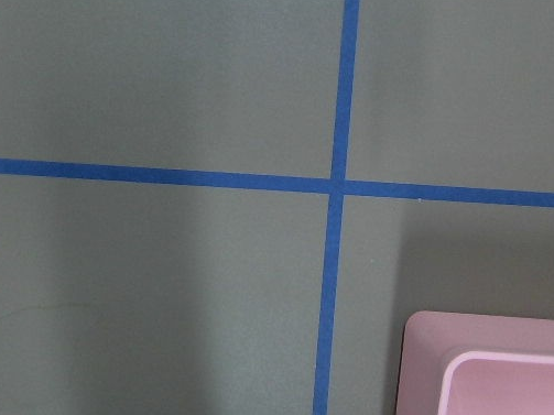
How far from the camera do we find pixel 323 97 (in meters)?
0.336

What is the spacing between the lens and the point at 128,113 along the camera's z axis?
33.4cm

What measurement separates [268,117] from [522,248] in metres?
0.196

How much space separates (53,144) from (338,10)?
20.6 cm

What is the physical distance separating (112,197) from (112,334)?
93mm

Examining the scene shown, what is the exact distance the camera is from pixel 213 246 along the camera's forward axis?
343 mm

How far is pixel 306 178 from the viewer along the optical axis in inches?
13.41

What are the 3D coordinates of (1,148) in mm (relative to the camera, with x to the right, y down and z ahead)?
(-180, -39, 335)

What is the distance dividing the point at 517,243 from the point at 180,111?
0.245m

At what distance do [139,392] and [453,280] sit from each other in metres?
0.228

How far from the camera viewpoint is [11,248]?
13.40 inches

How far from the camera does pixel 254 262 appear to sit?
13.57 inches

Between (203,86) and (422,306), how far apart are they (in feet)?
0.689

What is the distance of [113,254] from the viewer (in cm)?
34.2

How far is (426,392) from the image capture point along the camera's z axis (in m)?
0.277

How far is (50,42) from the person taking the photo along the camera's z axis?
329 mm

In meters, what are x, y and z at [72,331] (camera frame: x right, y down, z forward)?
(-0.138, 0.084, 0.346)

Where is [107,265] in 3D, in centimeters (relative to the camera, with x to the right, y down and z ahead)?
(-11.3, 3.9, 34.3)
